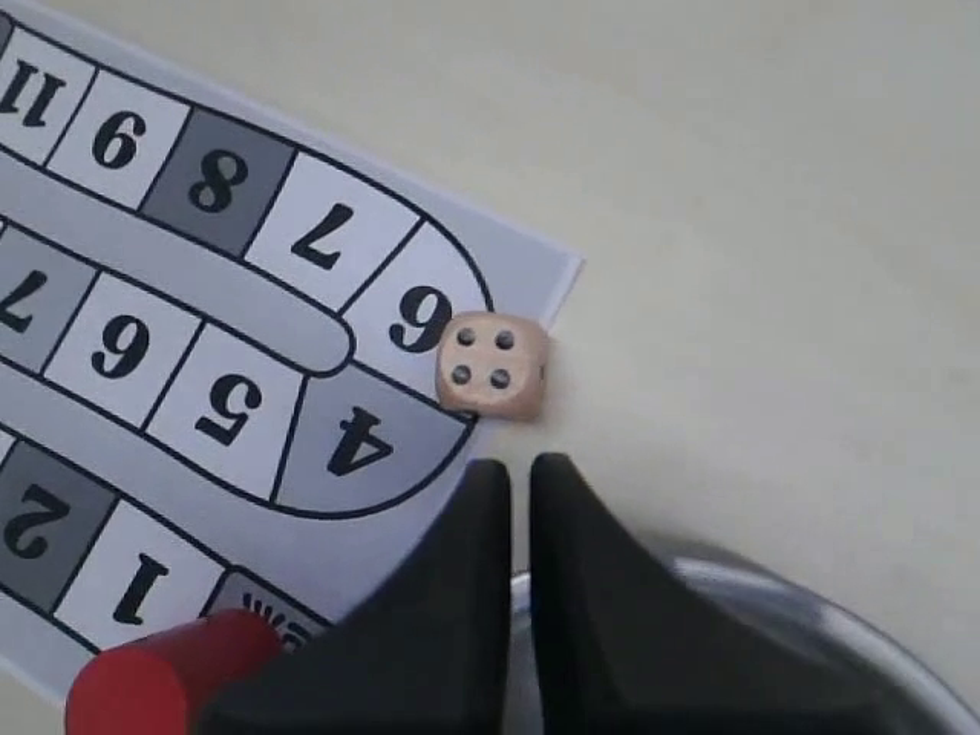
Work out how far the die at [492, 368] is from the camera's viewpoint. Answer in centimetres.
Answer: about 21.4 centimetres
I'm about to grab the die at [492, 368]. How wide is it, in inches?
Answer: about 1.2 inches
